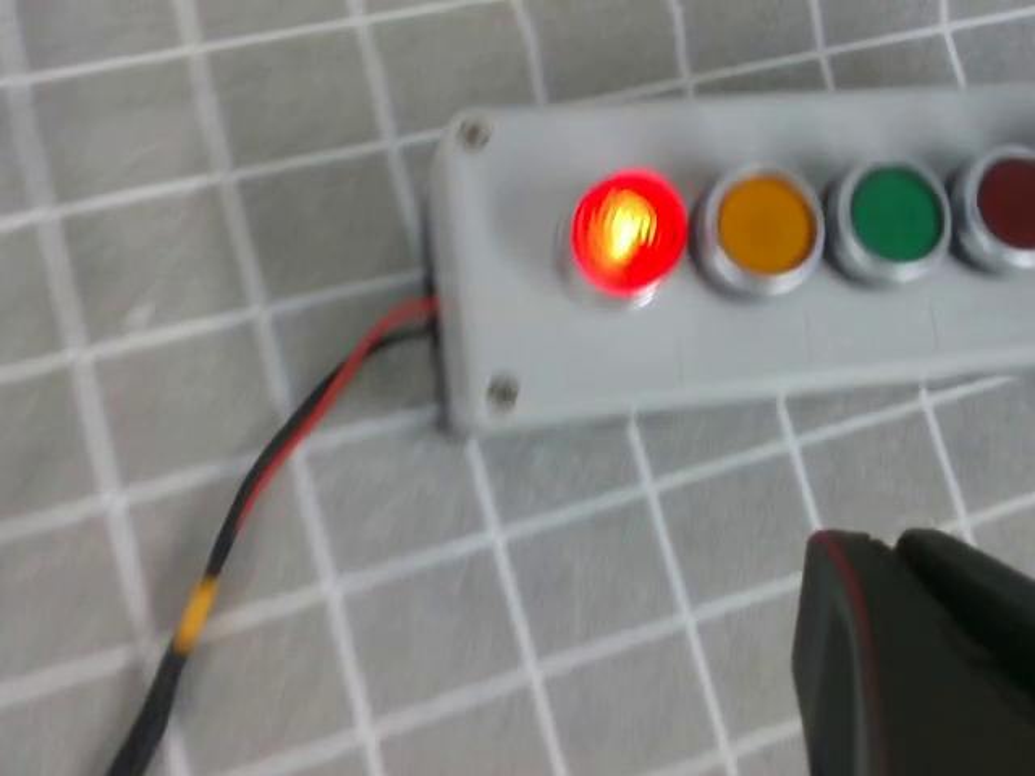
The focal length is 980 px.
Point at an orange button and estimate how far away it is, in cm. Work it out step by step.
Position in the image: (767, 222)
Opposite edges: (718, 226), (815, 226)
Size in the image = 815 - 718 = 97 px
Actual size ≈ 2.2 cm
Depth = focal length * actual size / size in the image = 980 * 2.2 / 97 = 22.2 cm
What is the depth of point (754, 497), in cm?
28.7
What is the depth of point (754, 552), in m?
0.284
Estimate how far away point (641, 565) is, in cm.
27.8
